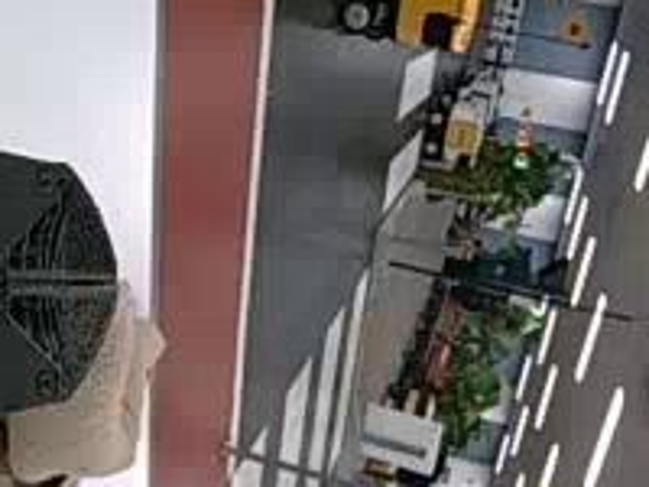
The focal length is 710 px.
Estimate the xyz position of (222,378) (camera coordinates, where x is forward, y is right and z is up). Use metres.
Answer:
(3.456, -0.499, -0.666)

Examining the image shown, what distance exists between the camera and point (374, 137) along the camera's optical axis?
584.7 cm

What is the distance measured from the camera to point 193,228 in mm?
2754

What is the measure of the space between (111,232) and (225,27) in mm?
2254

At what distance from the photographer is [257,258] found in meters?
3.617

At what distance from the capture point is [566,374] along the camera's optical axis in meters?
9.919

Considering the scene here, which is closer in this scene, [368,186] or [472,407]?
[368,186]

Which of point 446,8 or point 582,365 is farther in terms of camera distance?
point 582,365

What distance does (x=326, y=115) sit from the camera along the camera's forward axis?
433.0 centimetres

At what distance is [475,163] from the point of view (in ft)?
30.370

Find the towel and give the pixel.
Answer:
(92,417)

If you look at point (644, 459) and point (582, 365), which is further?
point (582, 365)

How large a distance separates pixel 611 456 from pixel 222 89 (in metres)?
5.711

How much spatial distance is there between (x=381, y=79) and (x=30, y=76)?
5.361m

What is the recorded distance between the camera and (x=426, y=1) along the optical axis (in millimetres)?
3855

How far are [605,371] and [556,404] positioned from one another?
8.020ft

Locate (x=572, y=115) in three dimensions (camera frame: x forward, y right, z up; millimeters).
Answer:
(14319, 5085, 2615)

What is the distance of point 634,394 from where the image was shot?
21.077 feet
